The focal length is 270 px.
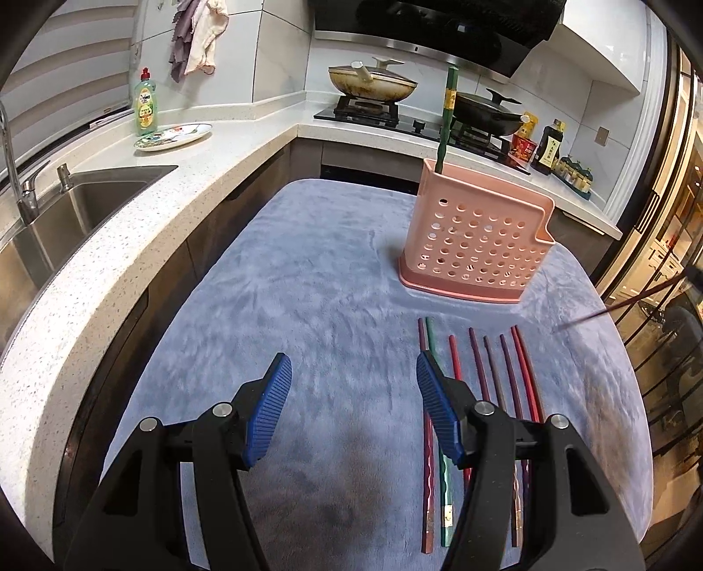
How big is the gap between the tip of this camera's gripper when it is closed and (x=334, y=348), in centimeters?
12.8

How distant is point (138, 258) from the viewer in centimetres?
20.8

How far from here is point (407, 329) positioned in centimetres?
28.2

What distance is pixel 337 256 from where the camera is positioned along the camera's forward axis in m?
0.354

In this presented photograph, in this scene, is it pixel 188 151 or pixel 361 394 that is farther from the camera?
pixel 188 151

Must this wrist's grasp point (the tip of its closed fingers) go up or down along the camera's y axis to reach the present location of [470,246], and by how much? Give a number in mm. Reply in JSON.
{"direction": "up", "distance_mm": 77}

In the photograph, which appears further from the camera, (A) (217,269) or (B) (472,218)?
(A) (217,269)

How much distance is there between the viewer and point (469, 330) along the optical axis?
0.289 m

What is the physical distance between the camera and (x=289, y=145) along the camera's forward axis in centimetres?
67.8

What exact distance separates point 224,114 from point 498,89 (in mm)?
1194

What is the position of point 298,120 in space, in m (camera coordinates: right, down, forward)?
(-0.160, -0.484, 0.678)

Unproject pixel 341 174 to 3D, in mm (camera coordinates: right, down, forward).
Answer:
(-33, -329, 761)

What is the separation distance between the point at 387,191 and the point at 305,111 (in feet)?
1.827

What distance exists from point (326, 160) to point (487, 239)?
23.64 inches

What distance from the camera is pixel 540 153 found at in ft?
2.820

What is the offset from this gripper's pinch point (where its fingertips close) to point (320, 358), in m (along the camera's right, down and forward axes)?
(-0.029, 0.034, 0.114)

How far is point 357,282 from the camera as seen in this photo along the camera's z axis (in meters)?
0.323

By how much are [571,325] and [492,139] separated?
0.939 meters

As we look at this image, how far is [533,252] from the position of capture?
27.6 cm

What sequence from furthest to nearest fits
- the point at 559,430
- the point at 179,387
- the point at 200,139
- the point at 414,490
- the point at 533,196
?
the point at 200,139, the point at 533,196, the point at 179,387, the point at 414,490, the point at 559,430

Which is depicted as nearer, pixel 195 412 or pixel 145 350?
pixel 195 412

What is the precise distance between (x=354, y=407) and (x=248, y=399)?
0.498 feet

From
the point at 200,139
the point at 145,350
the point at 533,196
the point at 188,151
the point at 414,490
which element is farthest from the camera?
the point at 200,139

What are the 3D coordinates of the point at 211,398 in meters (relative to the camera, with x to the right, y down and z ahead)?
(-0.123, 0.099, 0.196)

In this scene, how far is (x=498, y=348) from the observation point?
0.274 meters

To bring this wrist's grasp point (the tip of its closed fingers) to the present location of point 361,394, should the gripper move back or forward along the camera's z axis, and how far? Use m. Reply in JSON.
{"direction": "forward", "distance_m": 0.093}

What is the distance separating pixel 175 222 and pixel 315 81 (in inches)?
45.36
